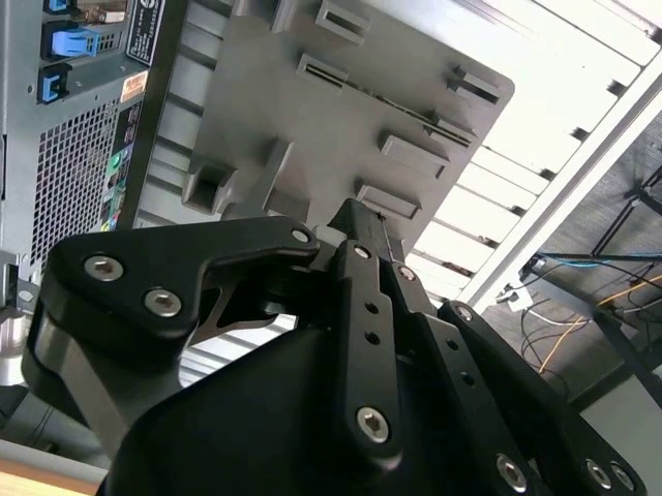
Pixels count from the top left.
The distance between the lens and the spot at pixel (42, 21) is 17cm.
The distance between the lens and the spot at pixel (238, 222) is 11cm.
The distance between the lens and the spot at pixel (593, 238) is 129cm.
The distance between the lens and the spot at pixel (119, 33) is 28cm.
The distance between the lens and the spot at pixel (241, 148) is 35cm.
The distance between the lens and the spot at pixel (456, 361) is 9cm.
The depth of the spot at pixel (20, 276) is 24cm.
